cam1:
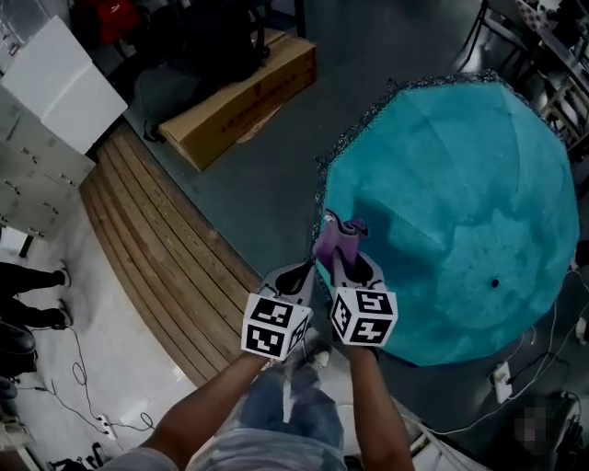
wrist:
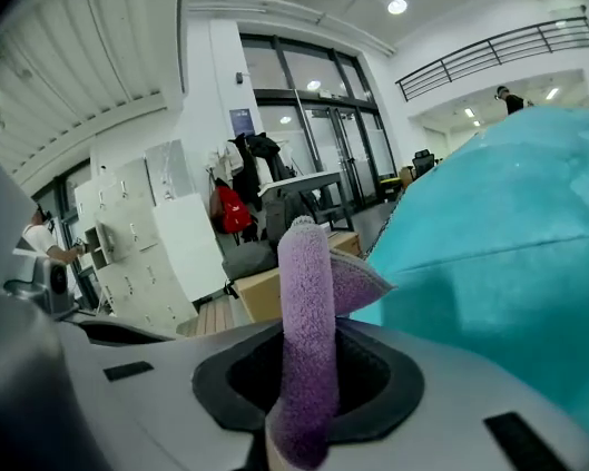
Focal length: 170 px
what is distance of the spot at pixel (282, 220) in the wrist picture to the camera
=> 3.2 feet.
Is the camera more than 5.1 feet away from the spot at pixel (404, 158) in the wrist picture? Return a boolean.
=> True
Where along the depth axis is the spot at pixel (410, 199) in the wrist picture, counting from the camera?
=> 1.0 feet.
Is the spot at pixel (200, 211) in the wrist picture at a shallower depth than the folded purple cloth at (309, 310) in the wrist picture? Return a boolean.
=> False
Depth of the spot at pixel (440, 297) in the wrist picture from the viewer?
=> 0.4 feet.
